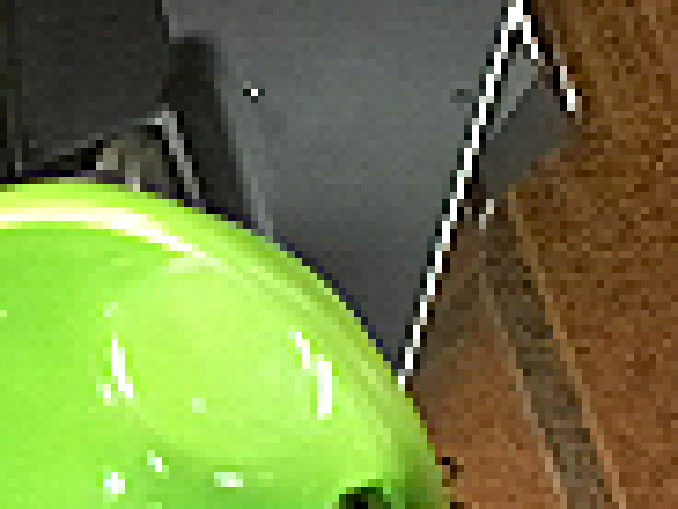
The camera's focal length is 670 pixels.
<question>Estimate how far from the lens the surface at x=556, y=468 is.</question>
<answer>Approximately 754 millimeters</answer>
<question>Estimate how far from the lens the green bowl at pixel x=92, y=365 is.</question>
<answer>Approximately 166 millimeters</answer>
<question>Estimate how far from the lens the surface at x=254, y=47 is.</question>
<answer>Approximately 467 millimeters</answer>
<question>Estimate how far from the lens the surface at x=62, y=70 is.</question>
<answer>Approximately 529 millimeters</answer>
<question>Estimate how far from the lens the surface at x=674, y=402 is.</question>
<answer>Approximately 712 millimeters</answer>
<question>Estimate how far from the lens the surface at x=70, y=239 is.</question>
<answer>Approximately 147 millimeters</answer>
